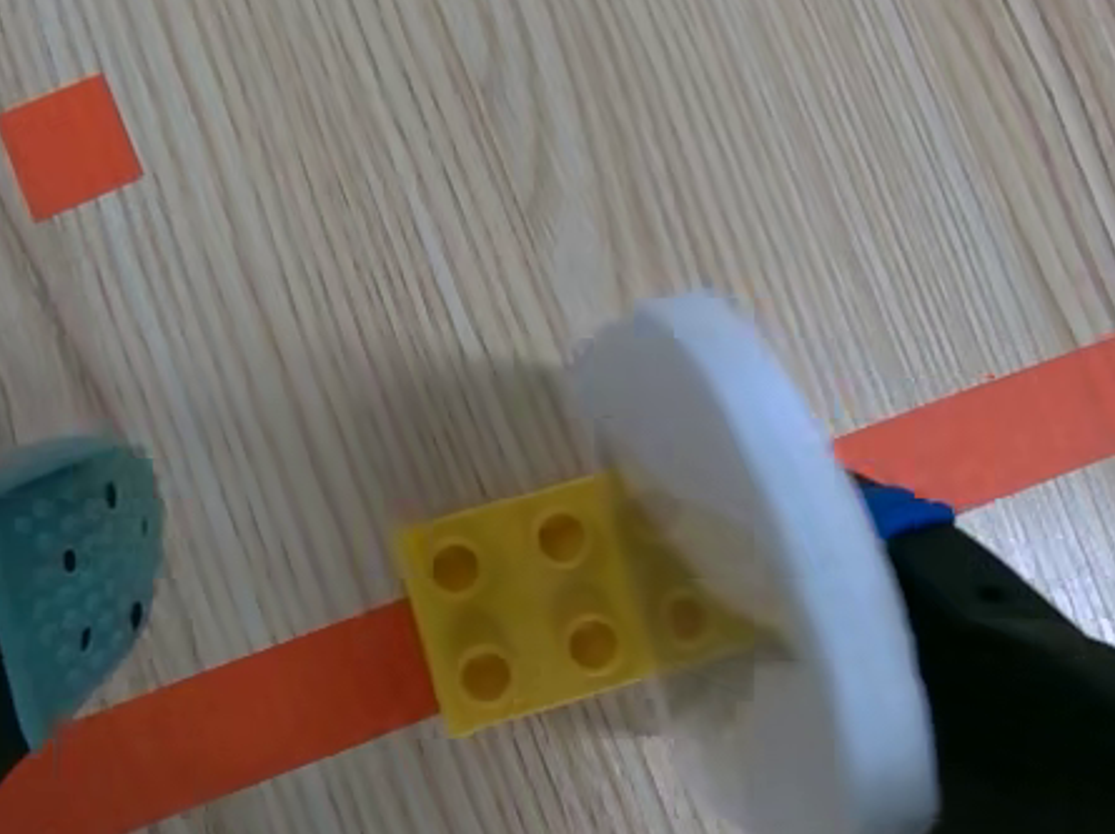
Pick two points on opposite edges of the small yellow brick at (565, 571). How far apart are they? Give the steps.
Actual span ≈ 3.1 cm
Edge pixels: (540, 489), (603, 693)
Apparent span = √((603 - 540)² + (693 - 489)²) = 214 px
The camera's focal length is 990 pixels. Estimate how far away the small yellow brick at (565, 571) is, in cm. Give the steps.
Distance from the camera = focal length · actual span / apparent span = 990 · 3.1 / 214 = 14.3 cm
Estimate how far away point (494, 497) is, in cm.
16.8
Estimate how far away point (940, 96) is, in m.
0.182
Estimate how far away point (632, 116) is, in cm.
17.7
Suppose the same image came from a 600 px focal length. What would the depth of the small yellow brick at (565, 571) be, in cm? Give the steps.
Distance from the camera = focal length · actual span / apparent span = 600 · 3.1 / 214 = 8.7 cm
